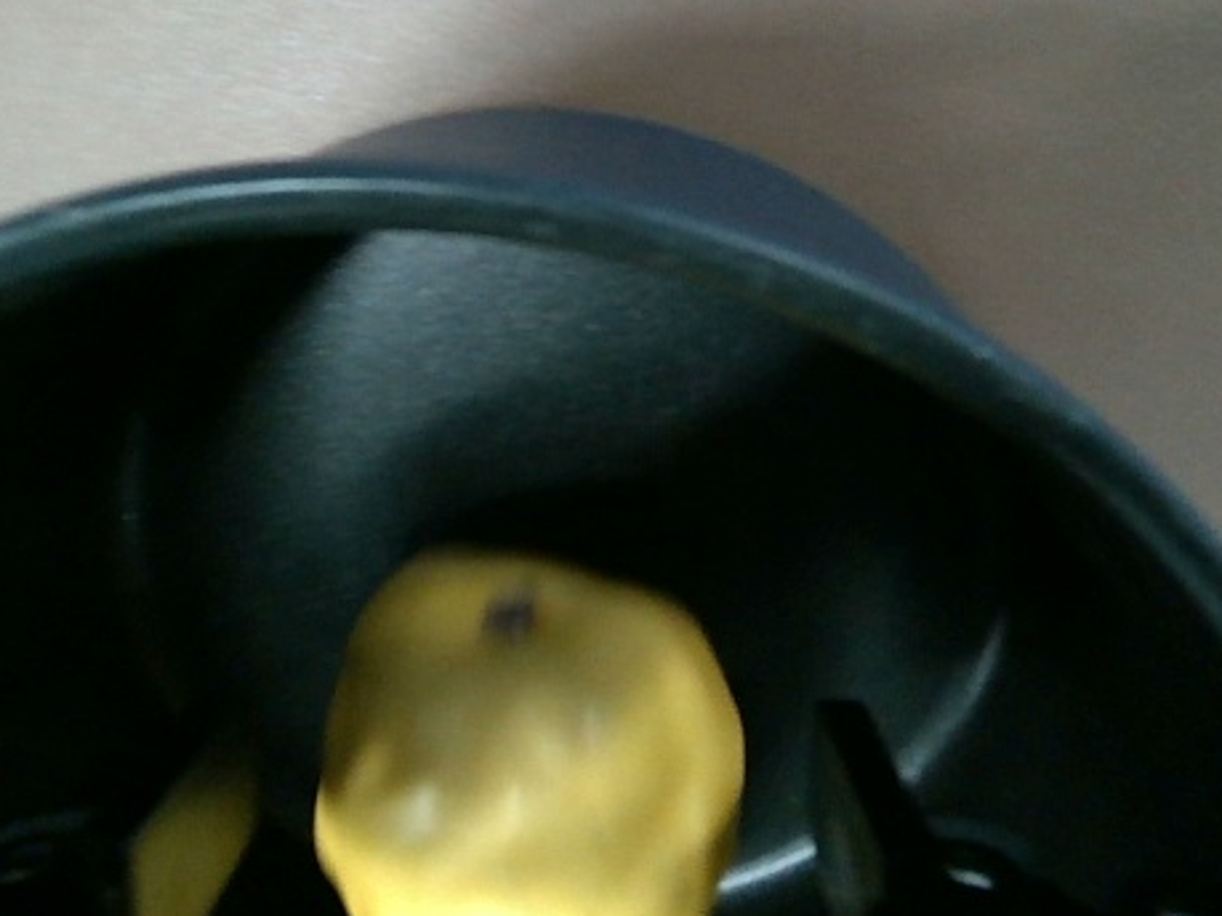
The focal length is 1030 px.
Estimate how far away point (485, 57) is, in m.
0.15
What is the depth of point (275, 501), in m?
0.17
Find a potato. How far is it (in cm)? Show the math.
Position in the image: (539, 762)
Opposite edges: (323, 769), (744, 769)
Apparent span = 744 - 323 = 421 px
True span ≈ 5.9 cm
Distance = focal length × true span / apparent span = 1030 × 5.9 / 421 = 14.4 cm
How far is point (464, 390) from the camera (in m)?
0.17
